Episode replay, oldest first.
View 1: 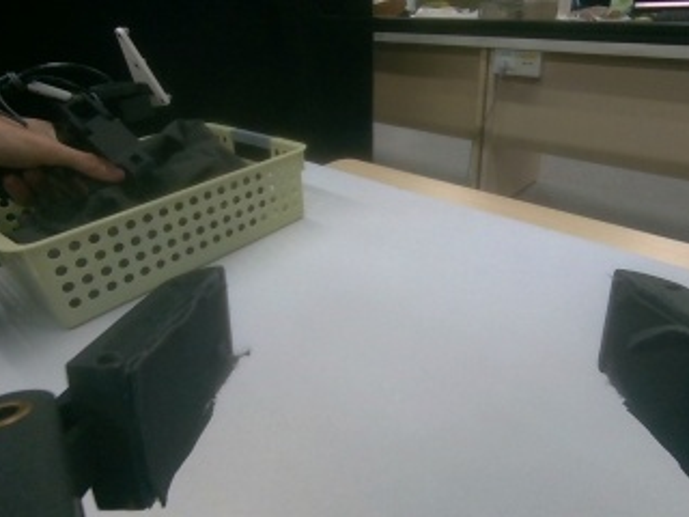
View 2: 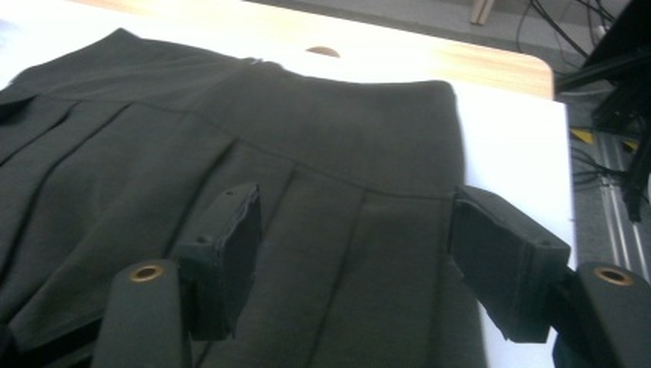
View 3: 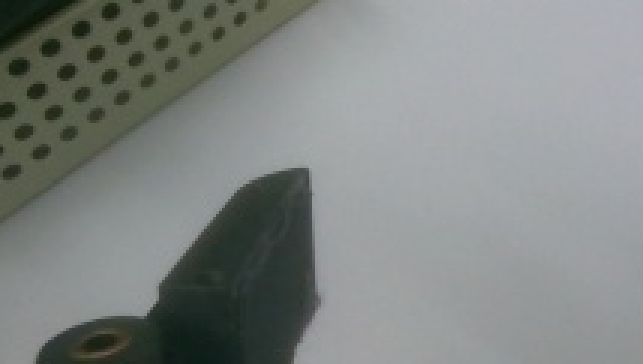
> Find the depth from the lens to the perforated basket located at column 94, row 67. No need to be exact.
About 324 millimetres.
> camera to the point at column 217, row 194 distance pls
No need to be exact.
About 329 millimetres.
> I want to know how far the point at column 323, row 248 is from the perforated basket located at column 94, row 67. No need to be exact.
About 136 millimetres.
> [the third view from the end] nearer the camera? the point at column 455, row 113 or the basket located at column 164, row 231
The basket located at column 164, row 231.
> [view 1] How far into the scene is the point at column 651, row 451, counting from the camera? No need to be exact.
About 255 millimetres.
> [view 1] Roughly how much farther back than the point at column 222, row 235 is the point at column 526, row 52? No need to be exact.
About 998 millimetres.
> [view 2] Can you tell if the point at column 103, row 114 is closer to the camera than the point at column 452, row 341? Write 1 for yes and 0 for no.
0
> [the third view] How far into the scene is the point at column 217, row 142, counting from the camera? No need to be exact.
About 348 millimetres.
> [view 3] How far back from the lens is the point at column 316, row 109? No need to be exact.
About 349 millimetres.
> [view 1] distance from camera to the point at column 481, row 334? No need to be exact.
About 352 millimetres.
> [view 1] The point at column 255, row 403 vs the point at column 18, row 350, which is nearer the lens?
The point at column 255, row 403.
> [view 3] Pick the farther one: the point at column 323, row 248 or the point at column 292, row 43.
The point at column 292, row 43.
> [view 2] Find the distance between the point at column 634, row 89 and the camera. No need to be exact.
About 1036 millimetres.
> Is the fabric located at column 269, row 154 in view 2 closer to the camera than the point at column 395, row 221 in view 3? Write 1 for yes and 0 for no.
1
